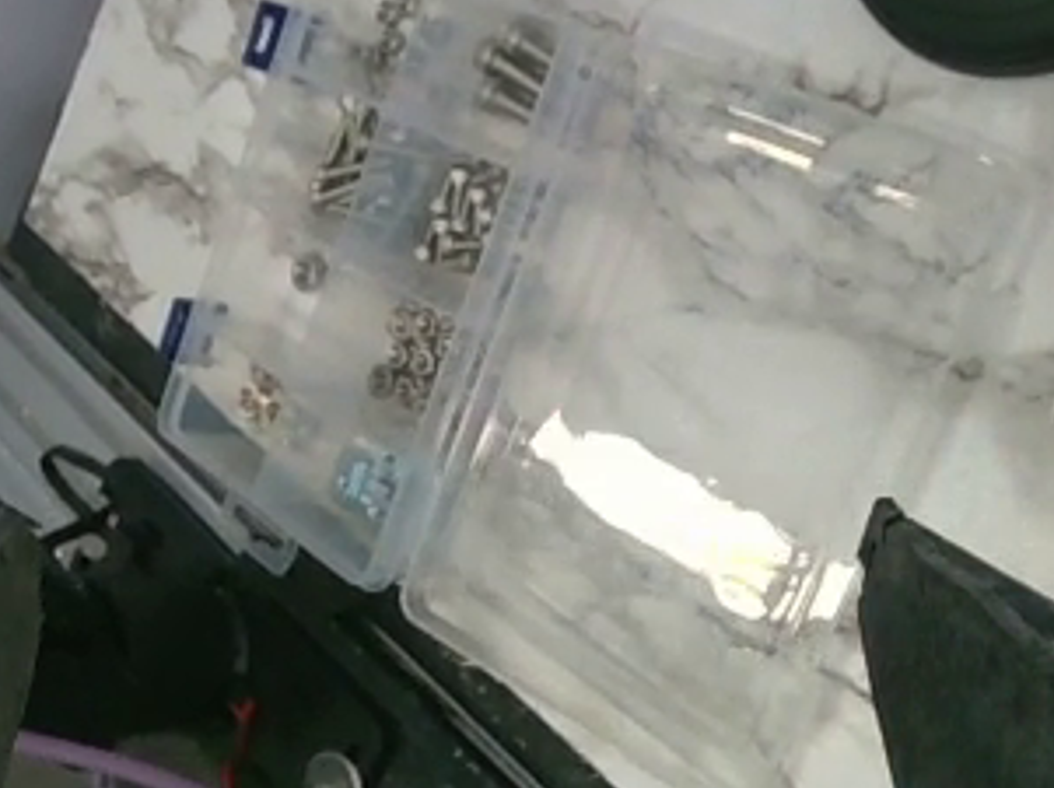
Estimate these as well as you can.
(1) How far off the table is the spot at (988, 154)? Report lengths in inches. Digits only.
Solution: 0.0
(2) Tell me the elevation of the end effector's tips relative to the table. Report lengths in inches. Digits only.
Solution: 10.1
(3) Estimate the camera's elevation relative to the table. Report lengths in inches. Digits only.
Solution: 14.5
